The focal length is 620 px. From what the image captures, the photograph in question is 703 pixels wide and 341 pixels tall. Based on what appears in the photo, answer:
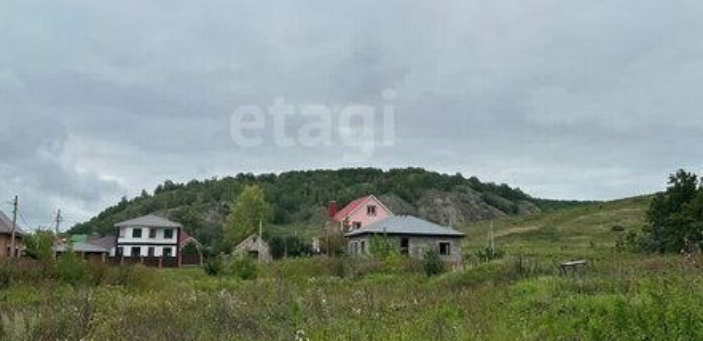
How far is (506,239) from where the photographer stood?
205ft

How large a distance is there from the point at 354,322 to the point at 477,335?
6.00 ft

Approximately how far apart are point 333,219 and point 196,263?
16.4 meters

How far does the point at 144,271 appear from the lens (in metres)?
20.2

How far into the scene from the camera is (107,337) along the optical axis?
7.44 meters

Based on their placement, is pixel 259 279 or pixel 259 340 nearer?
pixel 259 340

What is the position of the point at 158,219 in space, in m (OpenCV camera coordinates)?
(-19.99, 5.06, 62.87)

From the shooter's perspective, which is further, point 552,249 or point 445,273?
point 552,249

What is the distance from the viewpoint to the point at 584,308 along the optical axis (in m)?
8.32

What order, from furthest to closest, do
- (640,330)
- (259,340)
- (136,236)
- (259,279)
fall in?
(136,236) → (259,279) → (259,340) → (640,330)

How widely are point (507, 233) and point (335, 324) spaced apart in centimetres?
6276

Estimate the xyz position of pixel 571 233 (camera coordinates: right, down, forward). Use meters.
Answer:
(21.98, 6.34, 63.52)

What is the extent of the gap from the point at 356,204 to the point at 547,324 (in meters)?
58.5

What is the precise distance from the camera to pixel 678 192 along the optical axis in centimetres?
3741

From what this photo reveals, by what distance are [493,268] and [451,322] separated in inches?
418

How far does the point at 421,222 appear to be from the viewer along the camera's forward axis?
47855 millimetres

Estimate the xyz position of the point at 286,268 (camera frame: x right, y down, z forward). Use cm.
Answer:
(-301, 449, 2811)

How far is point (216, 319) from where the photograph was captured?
9515mm

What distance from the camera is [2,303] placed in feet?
41.2

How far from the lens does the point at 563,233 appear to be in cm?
6386

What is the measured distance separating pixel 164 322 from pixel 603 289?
24.6ft

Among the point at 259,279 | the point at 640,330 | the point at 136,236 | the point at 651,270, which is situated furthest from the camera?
the point at 136,236
